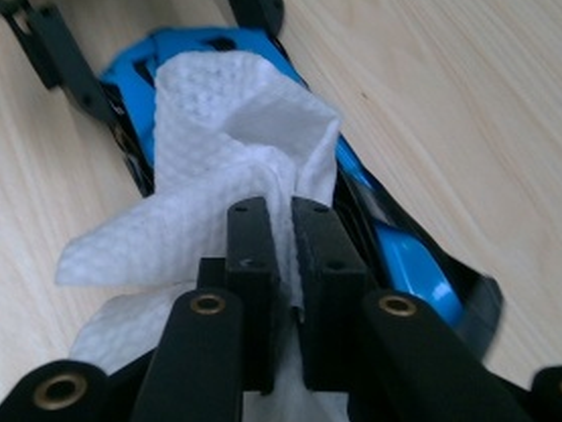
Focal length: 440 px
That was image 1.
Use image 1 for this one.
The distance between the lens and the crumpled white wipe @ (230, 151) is 9cm.
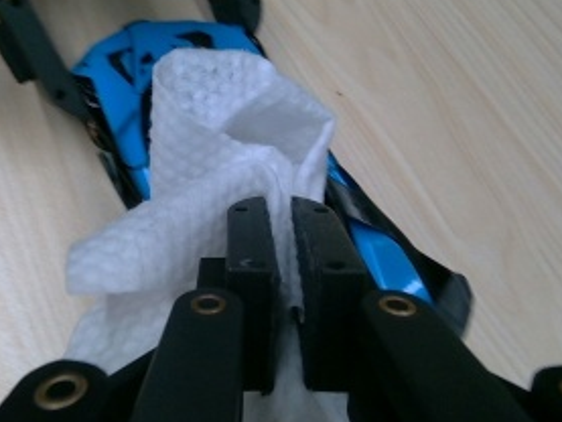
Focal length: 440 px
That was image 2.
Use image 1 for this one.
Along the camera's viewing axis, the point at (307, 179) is 11cm out.
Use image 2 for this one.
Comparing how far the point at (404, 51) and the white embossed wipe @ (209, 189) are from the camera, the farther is the point at (404, 51).
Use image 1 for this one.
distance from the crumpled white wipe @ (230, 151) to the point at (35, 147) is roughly 9cm
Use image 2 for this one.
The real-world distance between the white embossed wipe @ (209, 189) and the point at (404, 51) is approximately 16cm.
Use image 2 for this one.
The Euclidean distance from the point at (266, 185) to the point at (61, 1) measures 14cm.
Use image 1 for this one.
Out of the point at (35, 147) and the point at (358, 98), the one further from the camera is the point at (358, 98).
